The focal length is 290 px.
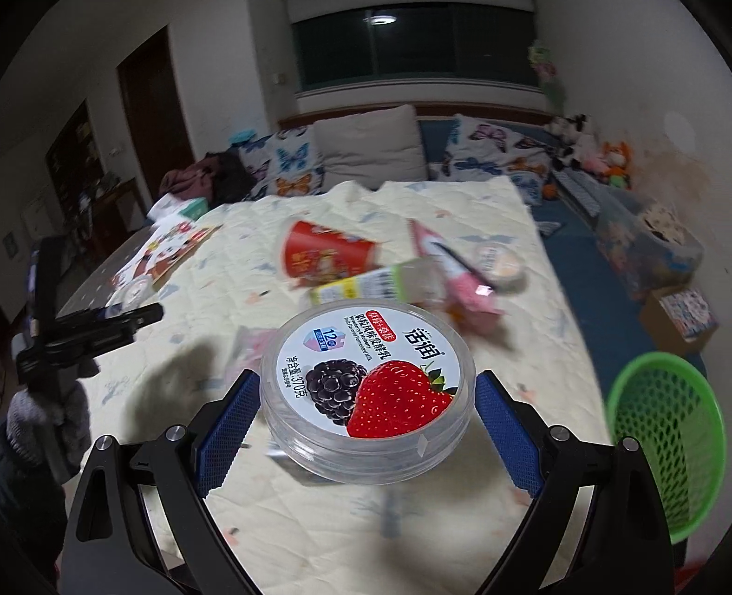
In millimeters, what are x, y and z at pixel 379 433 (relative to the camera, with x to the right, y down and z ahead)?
(5, 47, 91)

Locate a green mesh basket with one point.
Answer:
(666, 450)

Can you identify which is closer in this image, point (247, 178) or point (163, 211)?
point (163, 211)

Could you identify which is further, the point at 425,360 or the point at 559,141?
the point at 559,141

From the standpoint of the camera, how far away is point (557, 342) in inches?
9.99

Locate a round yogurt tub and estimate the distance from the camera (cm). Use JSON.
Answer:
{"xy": [367, 381], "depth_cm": 10.6}

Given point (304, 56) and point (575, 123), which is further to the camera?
point (304, 56)

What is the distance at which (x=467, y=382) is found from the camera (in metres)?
0.107

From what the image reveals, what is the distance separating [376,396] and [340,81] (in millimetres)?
2687

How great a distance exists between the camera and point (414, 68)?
178.5 centimetres

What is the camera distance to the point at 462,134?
1315 millimetres

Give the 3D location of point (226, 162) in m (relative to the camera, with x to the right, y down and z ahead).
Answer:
(-0.951, -0.916, 1.623)

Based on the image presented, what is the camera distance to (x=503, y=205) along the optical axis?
1.575ft

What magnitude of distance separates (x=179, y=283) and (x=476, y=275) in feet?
1.603

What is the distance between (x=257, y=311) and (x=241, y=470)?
20.7cm

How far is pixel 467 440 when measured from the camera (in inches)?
7.90

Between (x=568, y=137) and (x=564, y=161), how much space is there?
166 millimetres

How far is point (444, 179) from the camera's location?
1.427m

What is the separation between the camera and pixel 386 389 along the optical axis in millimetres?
103
